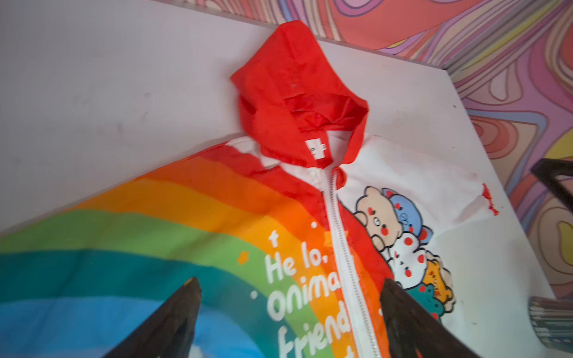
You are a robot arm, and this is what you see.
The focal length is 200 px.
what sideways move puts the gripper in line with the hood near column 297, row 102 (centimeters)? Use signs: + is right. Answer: 1.8
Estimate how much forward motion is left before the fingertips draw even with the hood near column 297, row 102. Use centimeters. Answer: 28.4
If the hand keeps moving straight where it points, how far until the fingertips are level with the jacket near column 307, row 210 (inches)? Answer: 6.6
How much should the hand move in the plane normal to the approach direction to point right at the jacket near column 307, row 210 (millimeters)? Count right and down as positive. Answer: (30, 80)
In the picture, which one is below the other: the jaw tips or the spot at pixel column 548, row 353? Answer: the spot at pixel column 548, row 353
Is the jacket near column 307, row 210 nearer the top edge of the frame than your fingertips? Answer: yes
